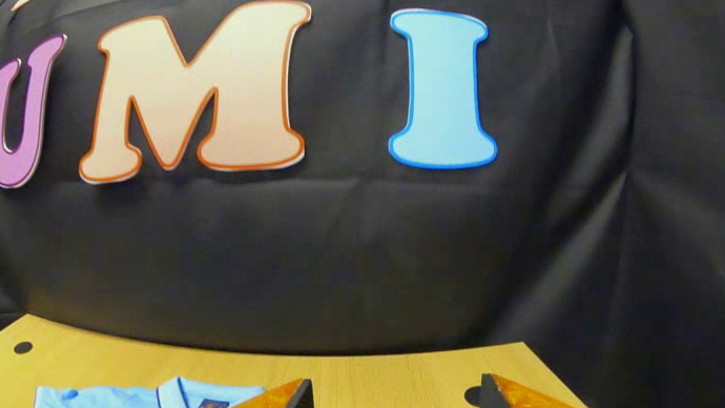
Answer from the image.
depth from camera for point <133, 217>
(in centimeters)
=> 42.2 centimetres
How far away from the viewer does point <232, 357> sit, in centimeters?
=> 47.6 centimetres
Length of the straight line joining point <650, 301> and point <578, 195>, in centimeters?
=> 32.1 centimetres
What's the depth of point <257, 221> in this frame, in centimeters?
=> 45.2 centimetres
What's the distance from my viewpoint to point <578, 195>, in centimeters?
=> 53.0 centimetres
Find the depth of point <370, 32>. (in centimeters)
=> 44.8 centimetres
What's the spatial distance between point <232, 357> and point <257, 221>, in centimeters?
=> 26.9 centimetres
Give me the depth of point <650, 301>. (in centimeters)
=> 47.6 centimetres
